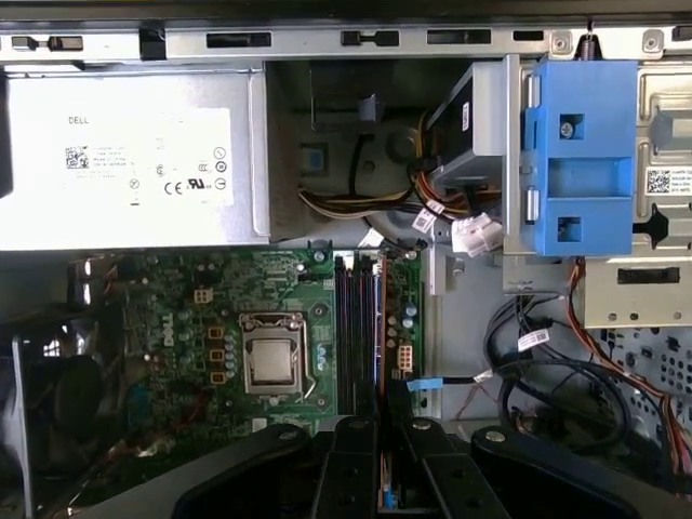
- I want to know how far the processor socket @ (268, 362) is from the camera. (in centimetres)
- 34.0cm
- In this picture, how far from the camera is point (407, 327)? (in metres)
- 0.336m
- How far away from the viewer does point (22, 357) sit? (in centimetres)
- 19.8cm
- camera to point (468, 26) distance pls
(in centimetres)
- 17.7cm
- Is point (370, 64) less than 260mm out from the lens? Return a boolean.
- True
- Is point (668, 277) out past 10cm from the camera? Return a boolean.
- True
